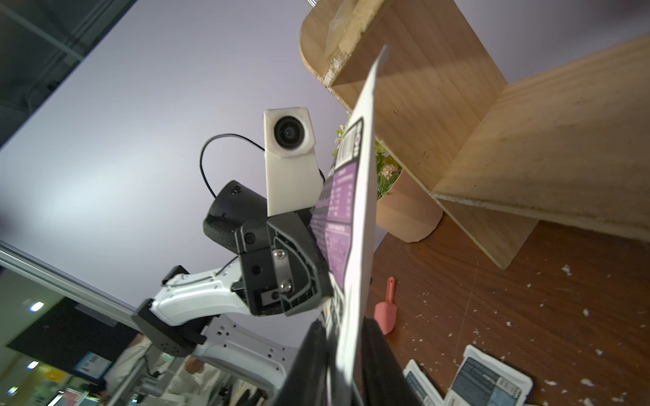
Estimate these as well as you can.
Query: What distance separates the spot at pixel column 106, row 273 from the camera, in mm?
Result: 665 mm
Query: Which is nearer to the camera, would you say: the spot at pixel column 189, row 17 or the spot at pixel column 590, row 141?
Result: The spot at pixel column 590, row 141
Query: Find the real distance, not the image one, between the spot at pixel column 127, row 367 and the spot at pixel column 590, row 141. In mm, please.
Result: 1226 mm
